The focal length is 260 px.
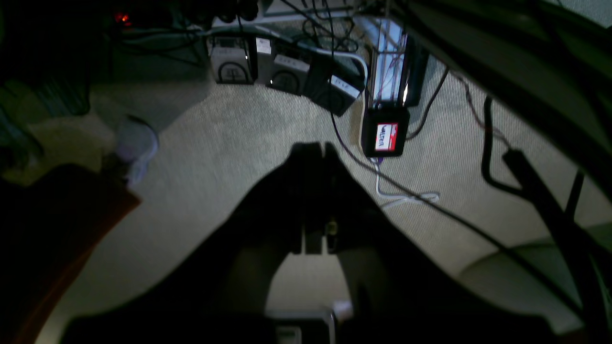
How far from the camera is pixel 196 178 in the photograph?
889 millimetres

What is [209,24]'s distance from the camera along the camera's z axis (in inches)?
20.46

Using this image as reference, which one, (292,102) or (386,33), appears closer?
(386,33)

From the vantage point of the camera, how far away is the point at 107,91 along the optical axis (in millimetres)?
686

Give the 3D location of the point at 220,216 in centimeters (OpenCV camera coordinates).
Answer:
(-34.8, 16.1, 100.1)

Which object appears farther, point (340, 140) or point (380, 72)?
point (340, 140)

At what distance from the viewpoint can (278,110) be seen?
2.379 feet

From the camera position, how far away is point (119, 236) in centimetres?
103.9

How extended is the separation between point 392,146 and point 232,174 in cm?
52.1

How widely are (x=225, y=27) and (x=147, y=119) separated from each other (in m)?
0.388

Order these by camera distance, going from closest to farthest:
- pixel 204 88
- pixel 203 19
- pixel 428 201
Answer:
pixel 203 19
pixel 204 88
pixel 428 201

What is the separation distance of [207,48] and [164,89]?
19.6 centimetres

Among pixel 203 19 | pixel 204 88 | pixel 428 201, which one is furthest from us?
pixel 428 201

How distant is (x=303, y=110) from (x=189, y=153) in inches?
15.60

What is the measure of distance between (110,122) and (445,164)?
1011 mm

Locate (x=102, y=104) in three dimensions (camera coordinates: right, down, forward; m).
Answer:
(-0.573, -0.194, 0.707)

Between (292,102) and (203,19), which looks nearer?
(203,19)

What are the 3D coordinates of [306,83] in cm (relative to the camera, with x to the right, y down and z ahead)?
(-1.1, -21.7, 61.9)

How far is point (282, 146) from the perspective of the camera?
80.0cm

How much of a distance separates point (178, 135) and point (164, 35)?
0.996 ft

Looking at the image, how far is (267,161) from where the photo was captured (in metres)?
0.835

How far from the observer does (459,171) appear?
838mm

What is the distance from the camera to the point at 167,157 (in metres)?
0.835
